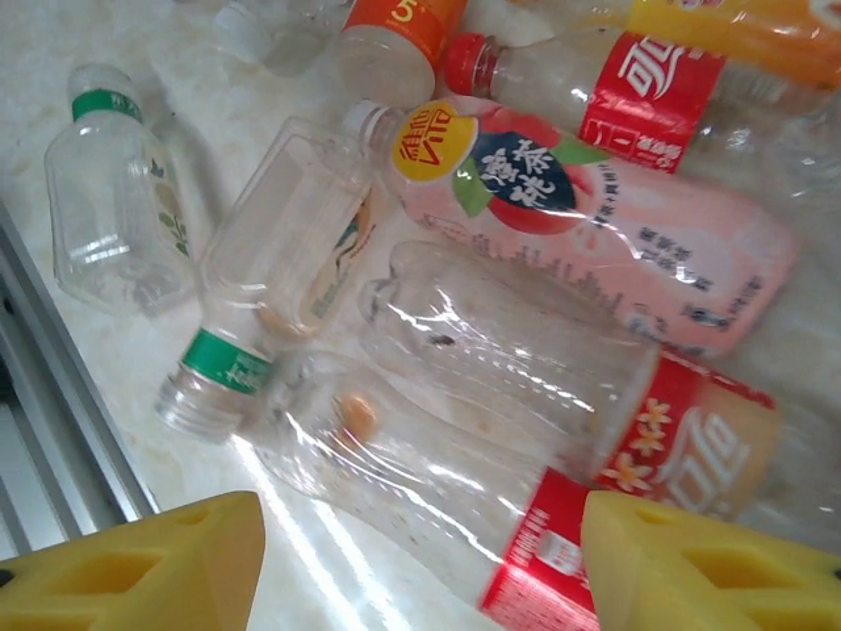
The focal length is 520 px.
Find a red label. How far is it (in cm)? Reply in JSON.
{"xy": [655, 84], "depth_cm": 21.5}
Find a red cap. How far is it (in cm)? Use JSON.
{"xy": [468, 45], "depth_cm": 26.3}
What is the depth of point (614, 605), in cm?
8.0
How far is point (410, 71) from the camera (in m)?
0.26
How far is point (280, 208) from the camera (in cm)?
25.5
